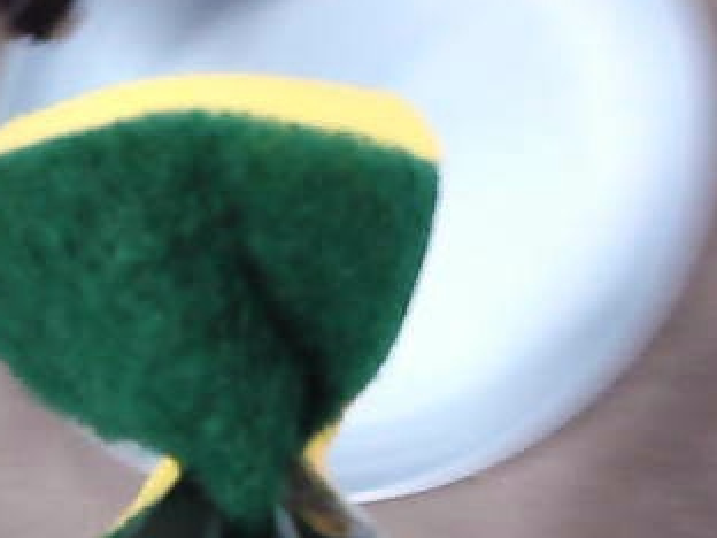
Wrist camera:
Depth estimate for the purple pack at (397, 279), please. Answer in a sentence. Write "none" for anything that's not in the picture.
none
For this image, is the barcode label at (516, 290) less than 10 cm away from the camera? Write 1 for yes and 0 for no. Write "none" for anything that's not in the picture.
none
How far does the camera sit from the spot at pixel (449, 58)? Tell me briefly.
Around 32.4 cm.
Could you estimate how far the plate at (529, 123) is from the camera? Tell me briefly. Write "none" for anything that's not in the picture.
Maybe 31.2 cm.
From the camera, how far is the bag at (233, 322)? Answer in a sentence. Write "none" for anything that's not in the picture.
none
